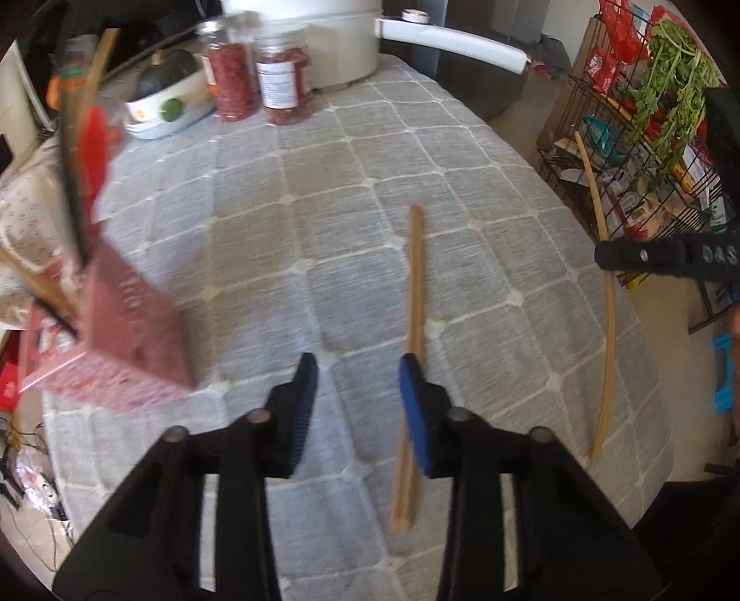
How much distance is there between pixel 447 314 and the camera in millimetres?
183

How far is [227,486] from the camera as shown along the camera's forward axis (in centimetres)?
4.9

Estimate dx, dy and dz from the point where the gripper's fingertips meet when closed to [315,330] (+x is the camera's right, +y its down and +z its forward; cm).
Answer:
(-2.6, -1.0, 4.8)

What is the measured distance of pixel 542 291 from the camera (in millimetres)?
189

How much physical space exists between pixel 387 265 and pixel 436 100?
0.28 m

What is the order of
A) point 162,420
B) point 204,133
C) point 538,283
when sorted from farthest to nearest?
point 204,133 > point 538,283 > point 162,420

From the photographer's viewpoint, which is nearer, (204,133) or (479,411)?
(479,411)

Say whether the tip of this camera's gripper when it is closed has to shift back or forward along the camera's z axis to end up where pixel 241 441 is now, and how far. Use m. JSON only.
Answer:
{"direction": "back", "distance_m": 0.065}

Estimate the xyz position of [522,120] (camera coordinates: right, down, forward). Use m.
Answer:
(0.682, -0.703, 0.875)

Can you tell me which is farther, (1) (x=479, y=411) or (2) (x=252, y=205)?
(2) (x=252, y=205)

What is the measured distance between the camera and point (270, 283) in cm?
19.3

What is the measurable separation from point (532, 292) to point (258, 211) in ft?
0.75

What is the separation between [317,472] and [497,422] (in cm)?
11.3

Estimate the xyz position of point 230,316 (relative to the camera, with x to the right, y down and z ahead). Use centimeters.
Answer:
(-8.7, 1.8, 18.1)

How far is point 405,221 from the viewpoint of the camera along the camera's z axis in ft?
0.72

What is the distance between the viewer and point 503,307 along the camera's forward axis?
185mm

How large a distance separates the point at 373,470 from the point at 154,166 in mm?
378

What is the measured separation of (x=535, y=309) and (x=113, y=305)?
0.26 metres

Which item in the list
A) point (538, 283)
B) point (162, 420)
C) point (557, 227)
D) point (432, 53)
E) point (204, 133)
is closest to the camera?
point (162, 420)

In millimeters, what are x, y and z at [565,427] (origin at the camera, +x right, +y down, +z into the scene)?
(144, 95, 140)

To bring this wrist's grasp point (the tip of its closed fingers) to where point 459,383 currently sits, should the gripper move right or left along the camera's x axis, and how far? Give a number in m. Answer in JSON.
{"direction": "right", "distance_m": 0.063}

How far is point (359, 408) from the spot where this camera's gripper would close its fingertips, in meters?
0.04

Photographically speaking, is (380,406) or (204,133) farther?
(204,133)

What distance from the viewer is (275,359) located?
0.17 meters

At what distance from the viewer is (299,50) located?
0.686 ft

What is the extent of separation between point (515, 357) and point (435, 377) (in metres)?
0.06

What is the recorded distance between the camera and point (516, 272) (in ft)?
0.65
